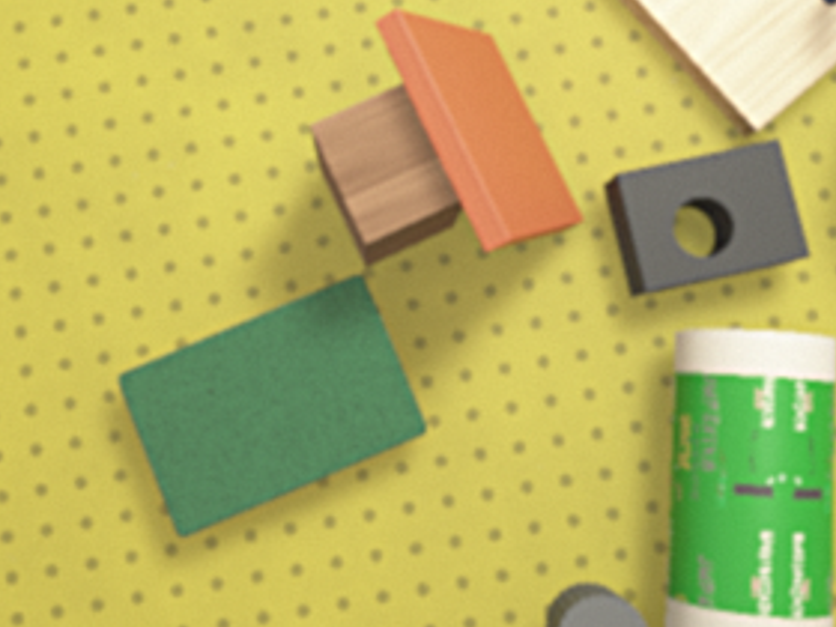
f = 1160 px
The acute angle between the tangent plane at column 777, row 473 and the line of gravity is 90°.
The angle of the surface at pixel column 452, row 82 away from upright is 28°.
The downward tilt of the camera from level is 85°.
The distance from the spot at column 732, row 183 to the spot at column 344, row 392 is 0.166 m.
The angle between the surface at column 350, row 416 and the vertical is 90°.
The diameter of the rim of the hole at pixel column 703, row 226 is 0.023 m.
